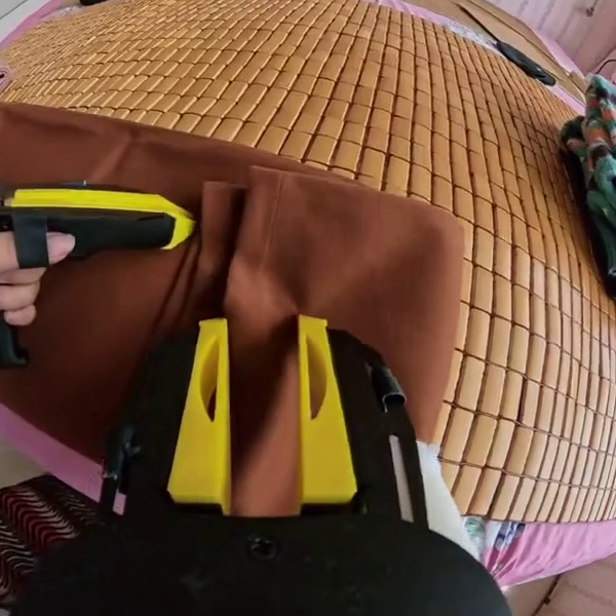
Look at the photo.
Distance of the surface at 485,229 from camera < 7 inches?
=> No
Report the depth value at the surface at 269,80.
=> 10.7 inches
What is the distance between the camera and the surface at 332,463?
=> 2.5 inches
how far away is the surface at 356,172 from the surface at 332,463
=> 9.0 inches
What depth would a depth sensor at the camera report for the surface at 492,215?
=> 9.6 inches
Now find how far the surface at 492,215 is from the surface at 485,229.
=> 0.9 inches
What's the z-distance of the surface at 356,172 from the camera?
=> 9.1 inches
How far does the surface at 244,111 lie from the point of view of this shot?
=> 9.9 inches
